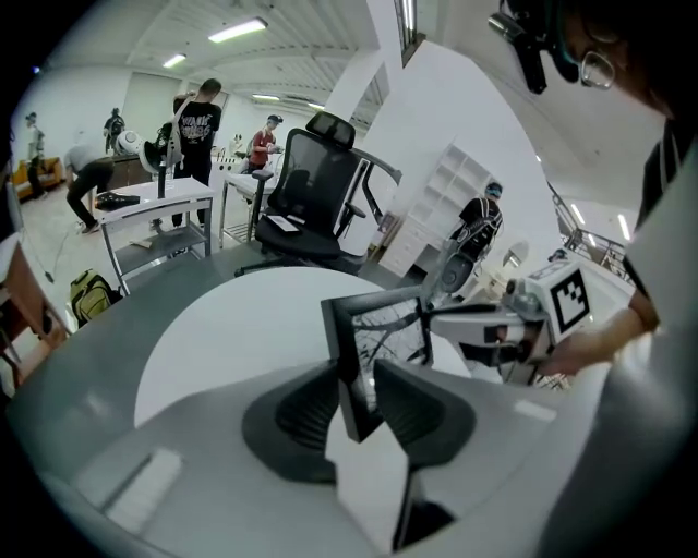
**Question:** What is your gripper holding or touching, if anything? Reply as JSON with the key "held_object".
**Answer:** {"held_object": "dark picture frame"}

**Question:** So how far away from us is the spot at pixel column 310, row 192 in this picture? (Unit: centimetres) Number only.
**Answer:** 109

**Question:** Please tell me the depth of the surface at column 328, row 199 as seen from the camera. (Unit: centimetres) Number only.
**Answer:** 117

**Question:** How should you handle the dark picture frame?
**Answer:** Grip its edge gently, keep it steady.

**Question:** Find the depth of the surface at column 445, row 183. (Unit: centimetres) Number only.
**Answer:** 187

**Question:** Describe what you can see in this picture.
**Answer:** A wide fisheye view of a bright white room shows a dark frame between black gripper fingers, with a mesh office chair, shelves, tables and several people in the background.

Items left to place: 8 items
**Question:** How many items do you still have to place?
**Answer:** 8 items

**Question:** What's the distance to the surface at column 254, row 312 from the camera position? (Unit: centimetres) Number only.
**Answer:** 20

